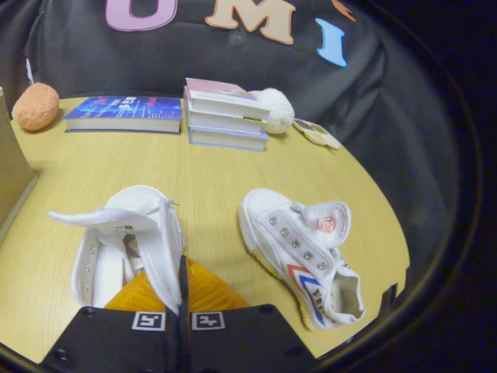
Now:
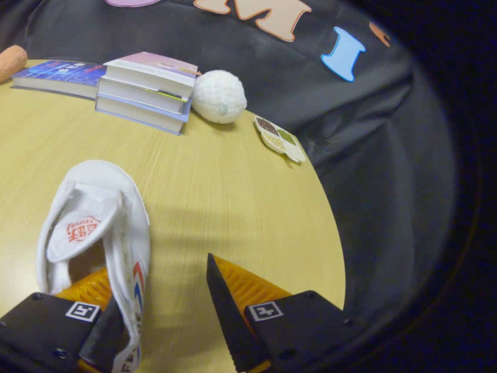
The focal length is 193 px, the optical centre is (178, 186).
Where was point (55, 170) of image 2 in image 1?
[212, 202]
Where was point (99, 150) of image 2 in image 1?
[229, 177]
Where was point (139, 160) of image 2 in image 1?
[260, 178]
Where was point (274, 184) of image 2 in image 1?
[335, 171]
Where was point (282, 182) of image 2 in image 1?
[337, 168]
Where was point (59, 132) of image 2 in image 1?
[180, 168]
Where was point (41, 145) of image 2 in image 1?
[175, 183]
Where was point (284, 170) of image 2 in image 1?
[331, 157]
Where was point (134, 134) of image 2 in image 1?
[237, 157]
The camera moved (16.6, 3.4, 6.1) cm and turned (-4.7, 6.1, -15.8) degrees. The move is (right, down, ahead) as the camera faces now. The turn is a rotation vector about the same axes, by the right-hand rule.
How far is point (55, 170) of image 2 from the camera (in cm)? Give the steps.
Same point in image 1: (212, 202)
Lens distortion: too large to triangulate
Depth ≈ 20.5 cm
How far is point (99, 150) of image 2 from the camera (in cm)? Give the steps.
Same point in image 1: (229, 177)
Lens distortion: too large to triangulate
Depth ≈ 25.1 cm
